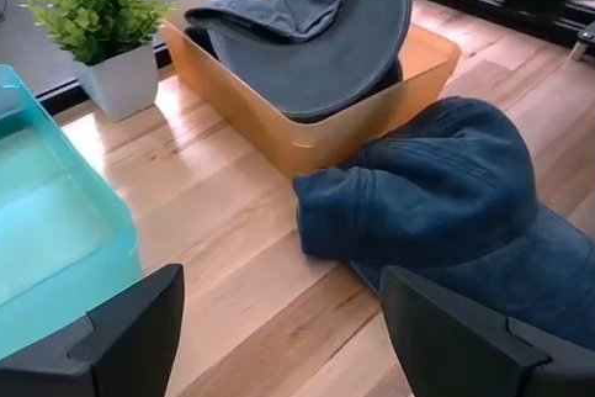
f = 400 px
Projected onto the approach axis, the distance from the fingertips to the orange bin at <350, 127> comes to 9.0 inches.
